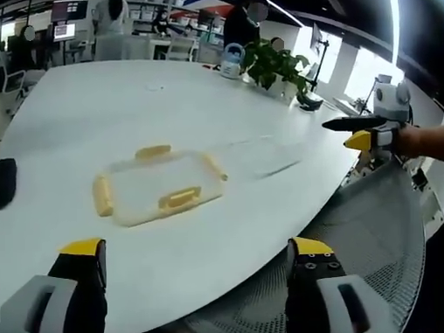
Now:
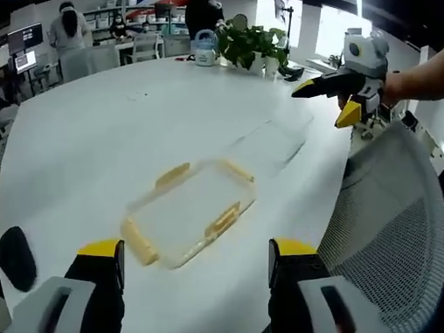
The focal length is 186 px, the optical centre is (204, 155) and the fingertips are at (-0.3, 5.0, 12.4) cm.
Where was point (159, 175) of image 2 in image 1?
[140, 148]
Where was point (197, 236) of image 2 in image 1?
[154, 206]
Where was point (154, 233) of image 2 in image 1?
[119, 194]
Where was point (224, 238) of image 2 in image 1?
[179, 217]
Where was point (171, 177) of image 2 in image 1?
[152, 154]
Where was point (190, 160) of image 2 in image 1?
[173, 145]
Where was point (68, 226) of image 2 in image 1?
[53, 170]
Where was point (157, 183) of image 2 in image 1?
[137, 154]
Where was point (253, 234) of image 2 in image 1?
[206, 223]
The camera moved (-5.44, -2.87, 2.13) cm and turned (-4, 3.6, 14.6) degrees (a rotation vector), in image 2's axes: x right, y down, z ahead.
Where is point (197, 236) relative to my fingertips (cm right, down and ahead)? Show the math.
Same point in image 1: (154, 206)
Lens distortion: small
Corrected for the turn = (154, 206) rotated by (4, -3.6, -14.6) degrees = (155, 205)
Shift in x = 155 − 197 = -42 px
Pixels from centre = 155 − 204 = -49 px
Depth = (focal length × move right − pixels from centre × move ahead) ÷ shift = (186 × (-5.44) − (-49) × 2.13) ÷ (-42) = (-1011.84 − (-104.37)) ÷ (-42) = -907.47 ÷ (-42) = 21.6 cm
Right of the camera ≈ -0.9 cm
Down from the camera ≈ 10.1 cm
Offset = (right, down, depth) − fingertips = (-0.9, 10.1, 21.6) − (-0.3, 5.0, 12.4) = (-0.6, 5.1, 9.2) cm
Between the fingers? no
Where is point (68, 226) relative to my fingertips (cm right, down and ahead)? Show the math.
Same point in image 1: (53, 170)
Lens distortion: too large to triangulate
Depth by eye ≈ 19.2 cm
Right of the camera ≈ -18.9 cm
Down from the camera ≈ 9.9 cm
Offset = (right, down, depth) − fingertips = (-18.9, 9.9, 19.2) − (-0.3, 5.0, 12.4) = (-18.6, 4.9, 6.8) cm
Between the fingers? no
